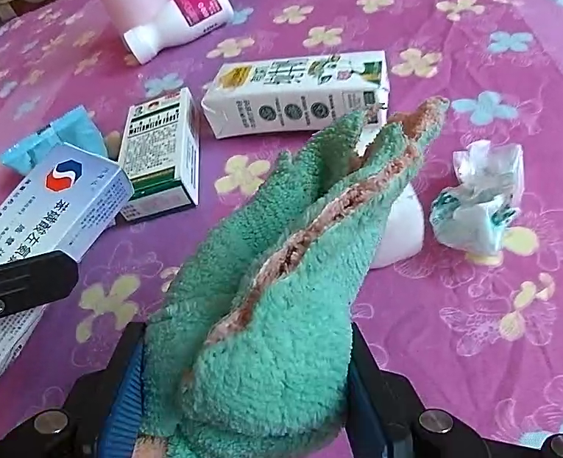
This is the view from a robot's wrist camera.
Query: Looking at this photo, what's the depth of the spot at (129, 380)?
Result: 88 millimetres
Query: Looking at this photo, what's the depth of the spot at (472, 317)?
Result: 193 millimetres
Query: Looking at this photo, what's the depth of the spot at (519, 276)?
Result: 198 millimetres
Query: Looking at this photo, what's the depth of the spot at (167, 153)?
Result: 278 millimetres
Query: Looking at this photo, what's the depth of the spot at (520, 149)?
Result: 201 millimetres
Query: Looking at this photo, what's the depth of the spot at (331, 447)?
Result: 174 millimetres
